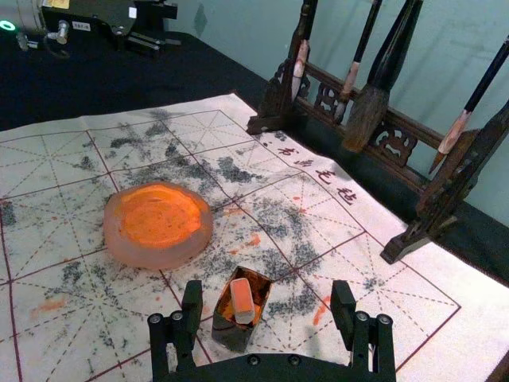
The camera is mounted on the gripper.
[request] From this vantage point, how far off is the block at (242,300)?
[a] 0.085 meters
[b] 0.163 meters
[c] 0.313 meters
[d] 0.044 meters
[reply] b
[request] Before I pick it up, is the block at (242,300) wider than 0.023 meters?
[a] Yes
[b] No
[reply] b
